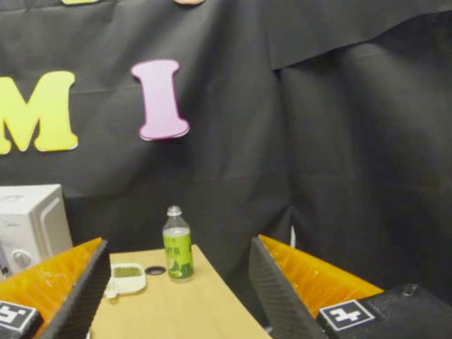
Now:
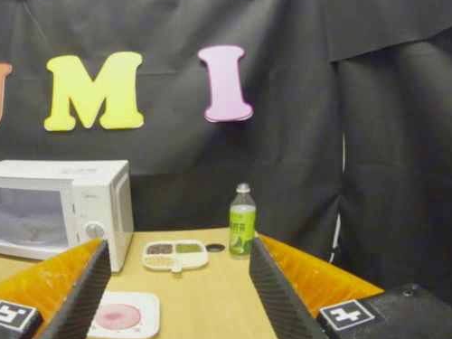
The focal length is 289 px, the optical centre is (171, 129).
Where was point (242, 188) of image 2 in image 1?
[173, 211]
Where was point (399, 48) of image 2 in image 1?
[342, 51]
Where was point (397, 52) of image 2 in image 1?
[341, 56]
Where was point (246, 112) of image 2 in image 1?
[182, 128]
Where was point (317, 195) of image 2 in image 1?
[265, 209]
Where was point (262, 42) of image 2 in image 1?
[200, 54]
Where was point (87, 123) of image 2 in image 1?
[22, 146]
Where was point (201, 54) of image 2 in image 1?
[134, 70]
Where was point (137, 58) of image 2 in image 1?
[70, 77]
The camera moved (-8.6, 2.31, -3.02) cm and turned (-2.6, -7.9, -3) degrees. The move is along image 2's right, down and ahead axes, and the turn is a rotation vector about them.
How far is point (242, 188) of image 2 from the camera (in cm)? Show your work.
In image 1: (173, 211)
Lens distortion: too large to triangulate
Depth ≈ 64.5 cm
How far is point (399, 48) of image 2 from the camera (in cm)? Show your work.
In image 1: (342, 51)
Lens distortion: too large to triangulate
Depth ≈ 62.0 cm
